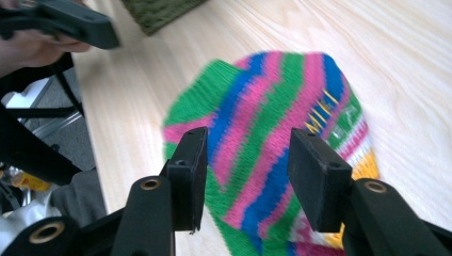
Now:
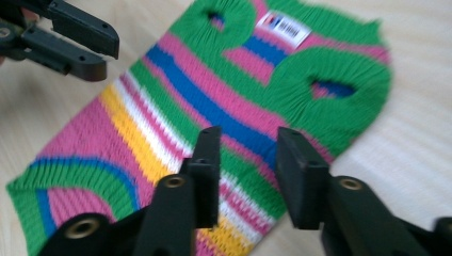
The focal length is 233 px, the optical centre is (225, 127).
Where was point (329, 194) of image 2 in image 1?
on the gripper
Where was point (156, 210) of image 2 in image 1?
on the gripper
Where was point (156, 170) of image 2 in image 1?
hidden
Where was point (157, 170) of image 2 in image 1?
hidden
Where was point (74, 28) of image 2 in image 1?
moved
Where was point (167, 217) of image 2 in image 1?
on the gripper
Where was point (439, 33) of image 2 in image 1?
out of view
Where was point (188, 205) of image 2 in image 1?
on the gripper
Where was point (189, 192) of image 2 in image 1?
on the gripper
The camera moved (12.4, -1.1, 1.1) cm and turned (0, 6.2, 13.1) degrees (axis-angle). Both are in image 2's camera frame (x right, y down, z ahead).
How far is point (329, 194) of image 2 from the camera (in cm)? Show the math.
Same point in image 1: it moves with the camera, so can't triangulate
Estimated depth ≈ 6.8 cm
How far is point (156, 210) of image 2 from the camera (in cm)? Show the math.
Same point in image 1: it moves with the camera, so can't triangulate
Estimated depth ≈ 5.6 cm
